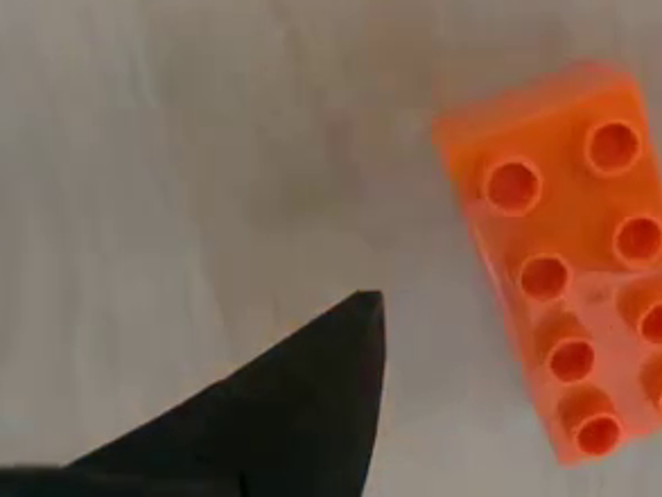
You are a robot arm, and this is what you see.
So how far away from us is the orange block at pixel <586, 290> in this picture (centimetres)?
10.9
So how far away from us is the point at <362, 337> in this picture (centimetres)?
9.0
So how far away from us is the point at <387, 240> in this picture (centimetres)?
13.2
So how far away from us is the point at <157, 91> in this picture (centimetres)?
12.2
